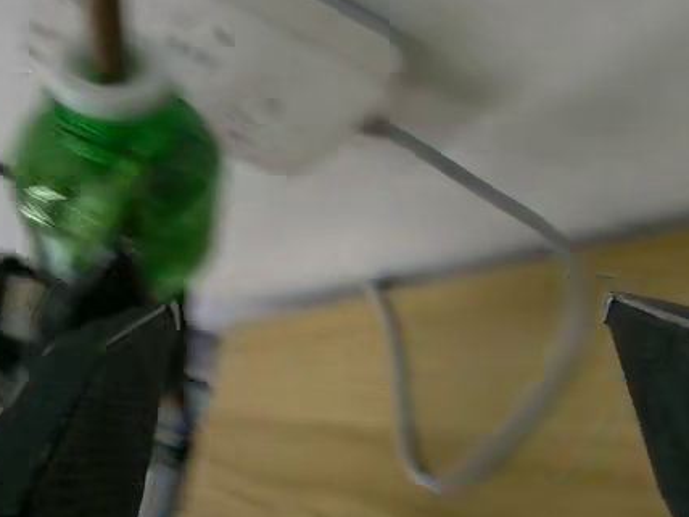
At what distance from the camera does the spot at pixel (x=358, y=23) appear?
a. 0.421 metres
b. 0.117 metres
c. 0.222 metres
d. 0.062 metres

c

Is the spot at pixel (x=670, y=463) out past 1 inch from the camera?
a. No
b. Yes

b

